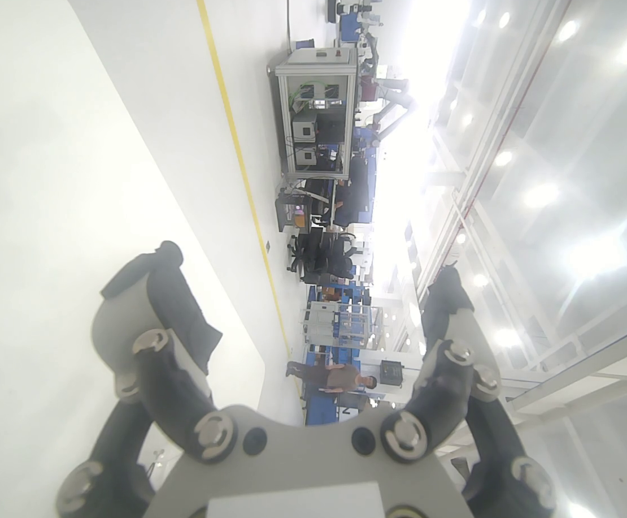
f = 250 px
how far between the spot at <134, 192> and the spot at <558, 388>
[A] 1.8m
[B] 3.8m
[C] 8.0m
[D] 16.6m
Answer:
[B] 3.8m
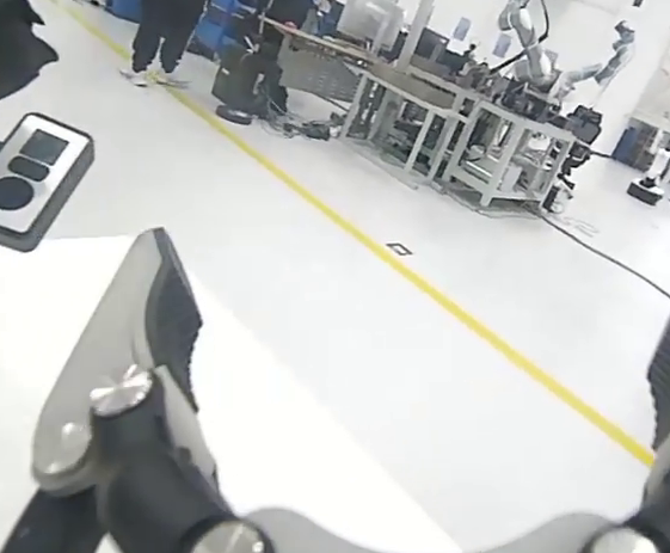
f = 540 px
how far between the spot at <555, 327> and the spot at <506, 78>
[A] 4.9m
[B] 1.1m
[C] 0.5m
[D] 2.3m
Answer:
[D] 2.3m
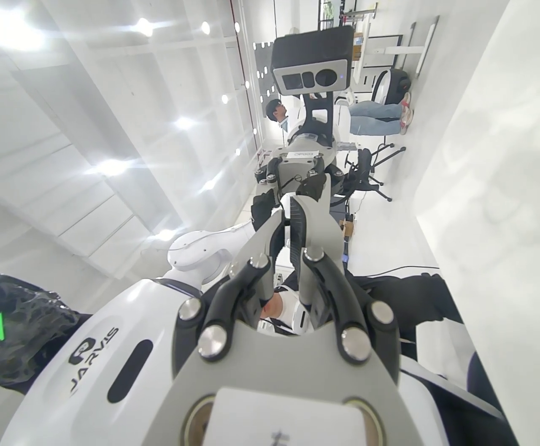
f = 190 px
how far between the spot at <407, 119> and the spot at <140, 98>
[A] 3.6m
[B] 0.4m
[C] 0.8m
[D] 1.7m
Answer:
[A] 3.6m
